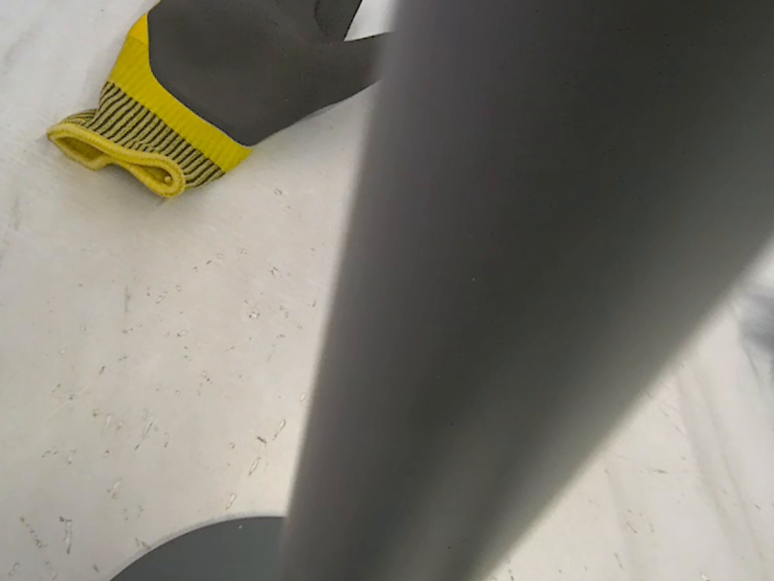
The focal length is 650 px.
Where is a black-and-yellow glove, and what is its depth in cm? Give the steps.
Position in the image: (236, 55)
Edges: (150, 9), (286, 127)
Apparent span = √((286 - 150)² + (127 - 9)²) = 180 px
True span ≈ 9.0 cm
Depth = focal length · true span / apparent span = 650 · 9.0 / 180 = 32.5 cm
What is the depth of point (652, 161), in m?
0.04
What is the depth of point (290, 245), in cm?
29.6
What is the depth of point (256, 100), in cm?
32.1
